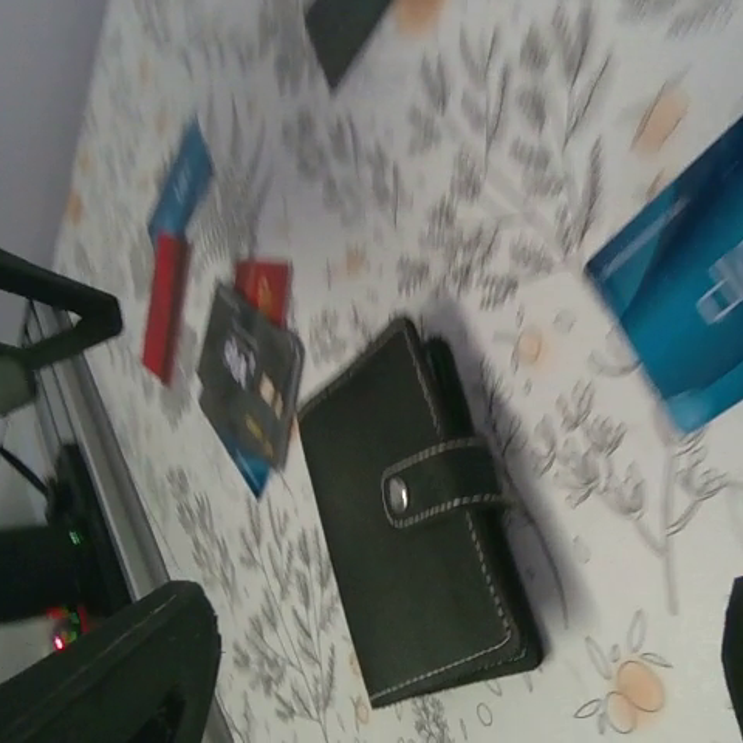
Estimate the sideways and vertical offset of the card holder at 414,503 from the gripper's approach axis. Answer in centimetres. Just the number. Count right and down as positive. [-1.9, 4.6]
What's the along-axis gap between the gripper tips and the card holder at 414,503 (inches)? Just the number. 3.5
